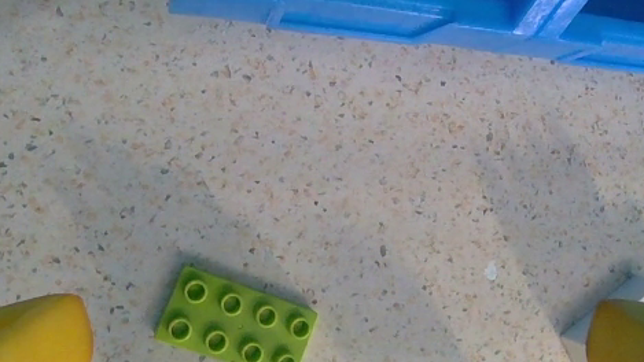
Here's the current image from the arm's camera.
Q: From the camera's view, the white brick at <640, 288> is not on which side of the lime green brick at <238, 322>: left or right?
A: left
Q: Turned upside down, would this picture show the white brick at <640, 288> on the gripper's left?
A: yes
